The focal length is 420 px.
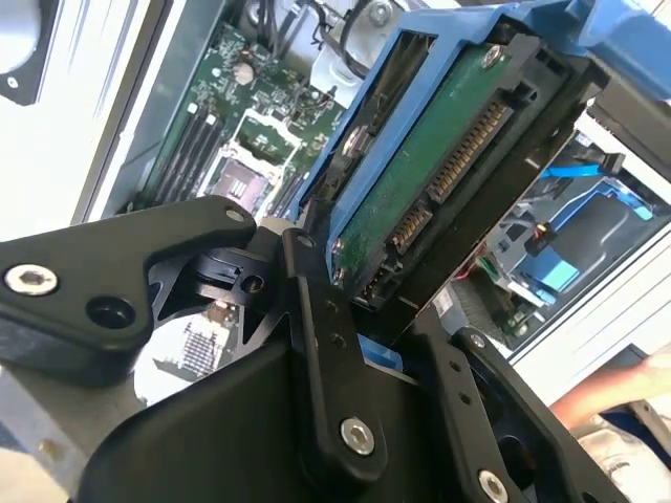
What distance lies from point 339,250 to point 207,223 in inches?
1.66

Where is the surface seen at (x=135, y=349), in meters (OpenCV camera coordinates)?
(-0.031, 0.016, 0.065)

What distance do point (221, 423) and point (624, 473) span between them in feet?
3.574

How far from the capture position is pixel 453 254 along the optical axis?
101mm

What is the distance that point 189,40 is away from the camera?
334mm

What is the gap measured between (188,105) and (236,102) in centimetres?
5.1

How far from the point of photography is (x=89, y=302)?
6.6 centimetres

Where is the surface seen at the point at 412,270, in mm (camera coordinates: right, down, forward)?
(20, 5, 104)

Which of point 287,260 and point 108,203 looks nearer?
point 287,260

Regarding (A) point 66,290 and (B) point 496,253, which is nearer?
(A) point 66,290

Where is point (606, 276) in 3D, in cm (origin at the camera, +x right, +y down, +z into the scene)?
(24.1, 2.4, 36.3)

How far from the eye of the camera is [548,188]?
1.214 ft

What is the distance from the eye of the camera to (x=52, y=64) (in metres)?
0.444

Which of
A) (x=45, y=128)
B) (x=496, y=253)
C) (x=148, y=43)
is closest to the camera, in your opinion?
(x=148, y=43)

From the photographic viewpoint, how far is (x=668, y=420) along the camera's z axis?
3.447ft

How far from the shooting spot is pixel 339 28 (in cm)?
32.4

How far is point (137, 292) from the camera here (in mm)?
72

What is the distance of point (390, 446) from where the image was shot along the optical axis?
0.077 meters

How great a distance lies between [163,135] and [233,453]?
0.447 m

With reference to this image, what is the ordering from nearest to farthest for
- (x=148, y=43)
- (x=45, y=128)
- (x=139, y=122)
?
1. (x=148, y=43)
2. (x=139, y=122)
3. (x=45, y=128)

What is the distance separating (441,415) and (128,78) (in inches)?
11.91

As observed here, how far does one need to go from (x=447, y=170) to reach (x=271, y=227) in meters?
0.054

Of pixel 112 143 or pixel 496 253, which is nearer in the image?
pixel 112 143
